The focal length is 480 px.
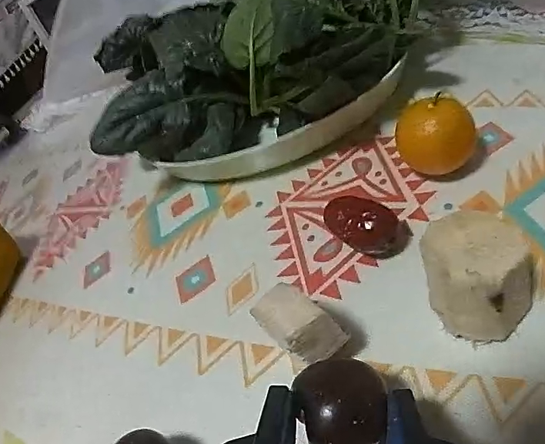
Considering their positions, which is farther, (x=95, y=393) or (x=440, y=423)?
(x=95, y=393)

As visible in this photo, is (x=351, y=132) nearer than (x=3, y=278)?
Yes

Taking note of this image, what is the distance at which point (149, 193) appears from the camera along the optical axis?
271mm

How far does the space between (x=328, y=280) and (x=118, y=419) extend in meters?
0.098

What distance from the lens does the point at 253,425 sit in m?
0.144

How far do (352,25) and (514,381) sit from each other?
6.66 inches

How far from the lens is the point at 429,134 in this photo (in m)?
0.174

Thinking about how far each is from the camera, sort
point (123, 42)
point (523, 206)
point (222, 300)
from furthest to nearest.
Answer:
1. point (123, 42)
2. point (222, 300)
3. point (523, 206)

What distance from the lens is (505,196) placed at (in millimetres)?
168

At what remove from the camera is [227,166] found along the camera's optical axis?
0.752 ft

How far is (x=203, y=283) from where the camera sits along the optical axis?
0.200 m

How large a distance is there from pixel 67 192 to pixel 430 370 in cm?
28.6

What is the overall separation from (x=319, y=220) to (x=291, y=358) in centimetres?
6.5

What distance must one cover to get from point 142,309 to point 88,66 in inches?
13.77

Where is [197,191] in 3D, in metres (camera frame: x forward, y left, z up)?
(0.251, 0.040, 0.017)

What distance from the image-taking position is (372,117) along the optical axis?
238 millimetres

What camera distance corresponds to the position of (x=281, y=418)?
100 mm

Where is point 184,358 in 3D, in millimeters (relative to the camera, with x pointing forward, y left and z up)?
(175, 35, -51)

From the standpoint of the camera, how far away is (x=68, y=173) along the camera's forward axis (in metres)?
0.353

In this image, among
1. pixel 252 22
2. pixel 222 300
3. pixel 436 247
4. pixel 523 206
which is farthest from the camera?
pixel 252 22

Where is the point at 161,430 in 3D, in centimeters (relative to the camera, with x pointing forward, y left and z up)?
(15.6, 4.2, -7.3)

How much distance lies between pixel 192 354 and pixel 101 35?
0.396 meters

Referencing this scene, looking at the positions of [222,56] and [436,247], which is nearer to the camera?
[436,247]
